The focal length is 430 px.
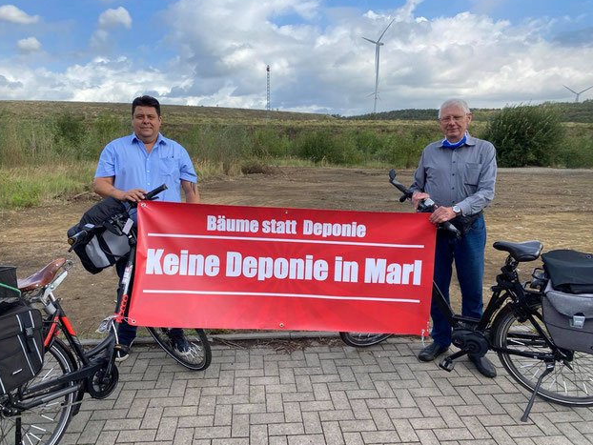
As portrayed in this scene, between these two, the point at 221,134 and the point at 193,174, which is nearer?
the point at 193,174

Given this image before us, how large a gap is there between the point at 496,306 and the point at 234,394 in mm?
2173

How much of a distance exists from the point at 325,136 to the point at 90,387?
2819cm

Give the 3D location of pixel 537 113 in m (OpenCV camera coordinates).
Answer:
(15.64, -7.06, 27.97)

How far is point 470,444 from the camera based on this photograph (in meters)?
2.79

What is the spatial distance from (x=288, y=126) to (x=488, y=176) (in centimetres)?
6700

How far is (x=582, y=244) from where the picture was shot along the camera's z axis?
26.8ft

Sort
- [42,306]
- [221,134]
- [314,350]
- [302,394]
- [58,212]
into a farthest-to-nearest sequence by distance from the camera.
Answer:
[221,134] > [58,212] > [314,350] > [302,394] > [42,306]

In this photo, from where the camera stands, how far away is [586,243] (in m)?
8.24

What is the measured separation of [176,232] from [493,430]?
8.91ft

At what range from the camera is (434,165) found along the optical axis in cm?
370

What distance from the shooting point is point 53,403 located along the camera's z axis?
2.65 meters

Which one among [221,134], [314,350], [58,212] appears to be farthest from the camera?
[221,134]

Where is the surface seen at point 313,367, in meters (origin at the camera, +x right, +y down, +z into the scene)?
(0.14, 1.26, 3.72)

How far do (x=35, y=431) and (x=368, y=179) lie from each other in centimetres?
1824

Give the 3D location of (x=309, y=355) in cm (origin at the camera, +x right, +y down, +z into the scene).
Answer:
(12, 122, 391)

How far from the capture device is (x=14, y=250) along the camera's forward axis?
24.2 ft

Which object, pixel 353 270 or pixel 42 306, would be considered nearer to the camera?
pixel 42 306

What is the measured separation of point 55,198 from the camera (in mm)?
11725

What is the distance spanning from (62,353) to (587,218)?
11857 millimetres

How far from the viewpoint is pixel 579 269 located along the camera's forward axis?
2.97 meters

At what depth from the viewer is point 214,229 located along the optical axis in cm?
348

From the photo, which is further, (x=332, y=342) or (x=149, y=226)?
(x=332, y=342)
